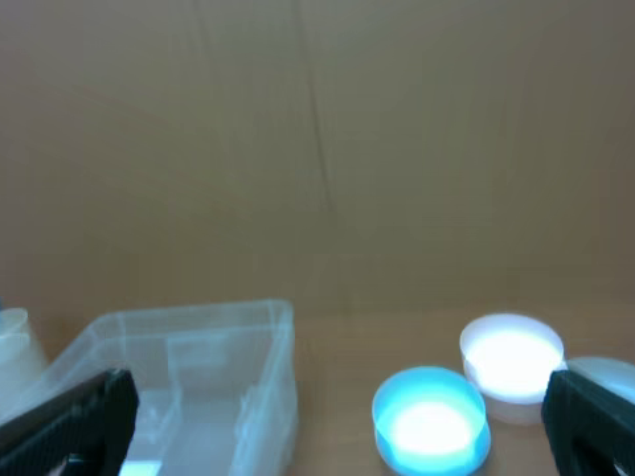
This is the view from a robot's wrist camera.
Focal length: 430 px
<question>I'd like to know which is nearer the camera: the spot at pixel (x=541, y=62) or the spot at pixel (x=184, y=169).</question>
<answer>the spot at pixel (x=541, y=62)</answer>
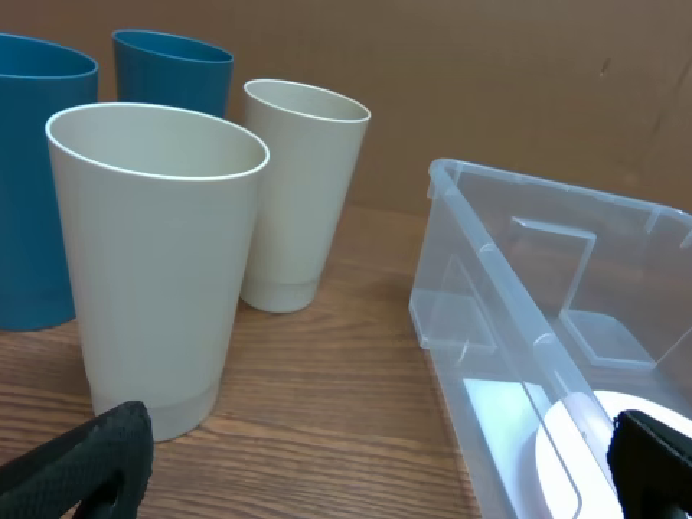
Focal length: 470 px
<question>I'd like to know which is nearer the camera: the spot at pixel (x=3, y=459) or the spot at pixel (x=643, y=51).</question>
<answer>the spot at pixel (x=3, y=459)</answer>
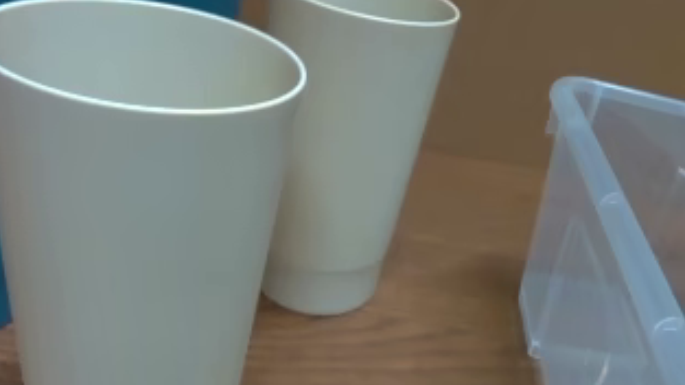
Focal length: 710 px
<question>I'd like to know which is nearer the camera: the spot at pixel (x=31, y=379) or the spot at pixel (x=309, y=278).</question>
<answer>the spot at pixel (x=31, y=379)</answer>
